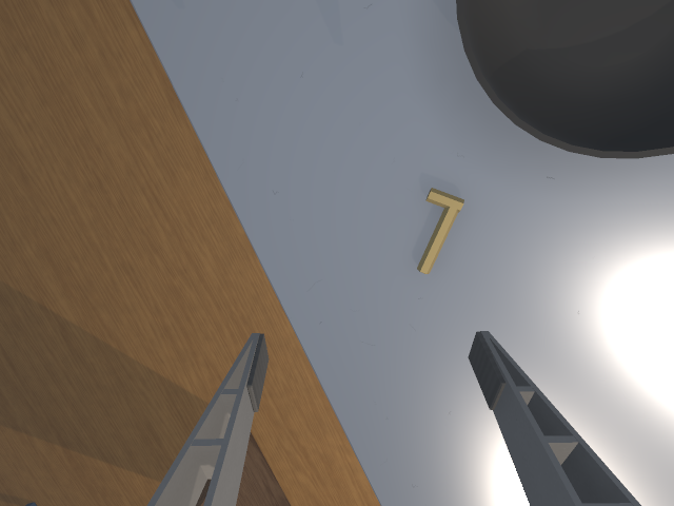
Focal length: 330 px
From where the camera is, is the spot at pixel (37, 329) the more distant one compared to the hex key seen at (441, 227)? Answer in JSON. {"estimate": true}
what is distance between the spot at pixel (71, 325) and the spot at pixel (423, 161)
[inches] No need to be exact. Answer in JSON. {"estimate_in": 72}
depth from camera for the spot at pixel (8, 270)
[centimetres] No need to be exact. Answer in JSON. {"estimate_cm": 147}
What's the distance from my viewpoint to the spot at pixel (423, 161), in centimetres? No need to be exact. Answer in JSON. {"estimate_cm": 20}
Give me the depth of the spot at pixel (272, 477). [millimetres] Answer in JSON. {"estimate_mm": 1423}
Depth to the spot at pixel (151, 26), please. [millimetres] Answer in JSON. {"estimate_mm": 213}
